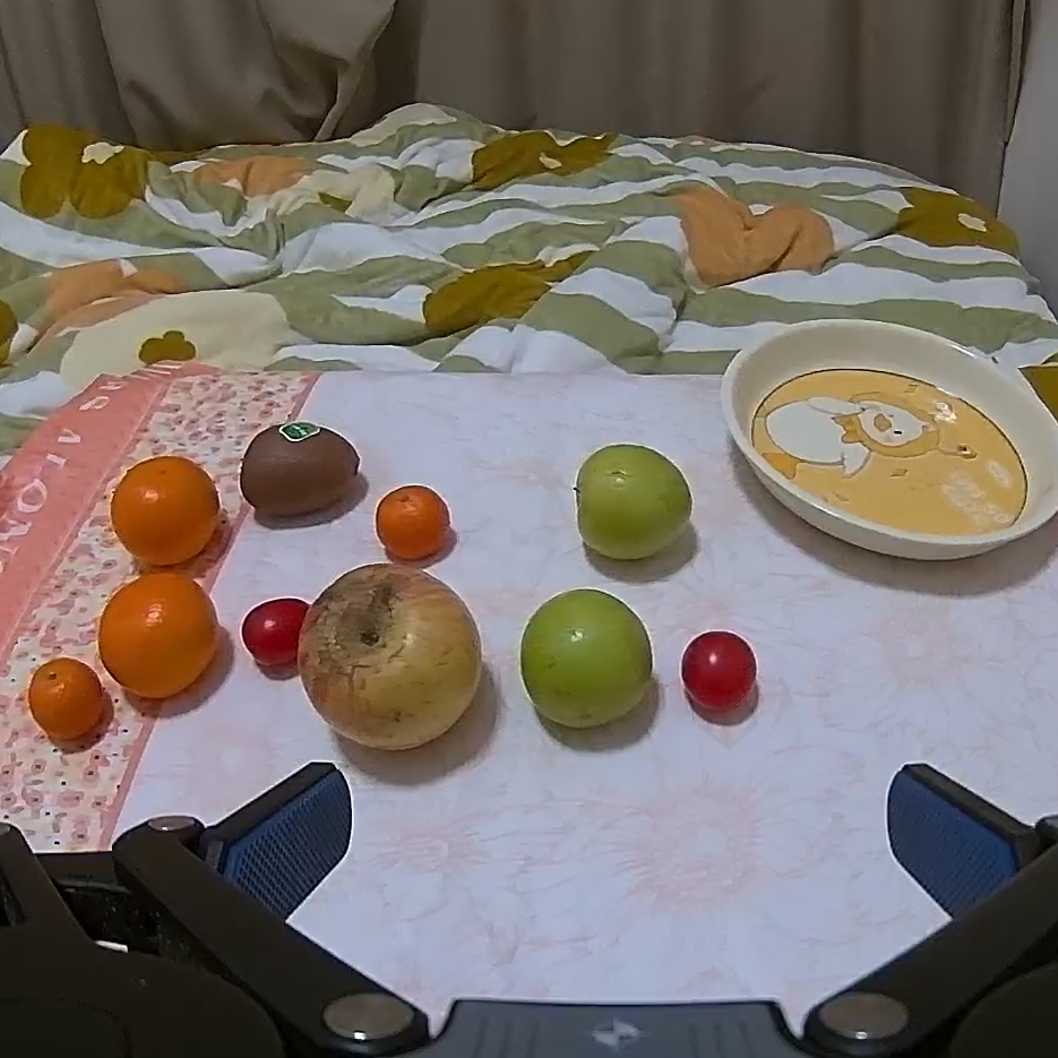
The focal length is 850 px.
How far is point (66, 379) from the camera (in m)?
0.797
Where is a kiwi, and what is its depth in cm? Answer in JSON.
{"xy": [300, 471], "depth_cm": 40.7}
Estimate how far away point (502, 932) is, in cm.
28.1
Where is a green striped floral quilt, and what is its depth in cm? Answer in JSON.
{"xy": [398, 250], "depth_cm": 97.2}
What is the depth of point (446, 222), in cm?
107.0
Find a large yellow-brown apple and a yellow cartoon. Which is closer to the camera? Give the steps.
Large yellow-brown apple: at (389, 655), depth ≈ 29.9 cm
Yellow cartoon: at (894, 437), depth ≈ 46.9 cm
Depths: 29.9 < 46.9
Answer: large yellow-brown apple
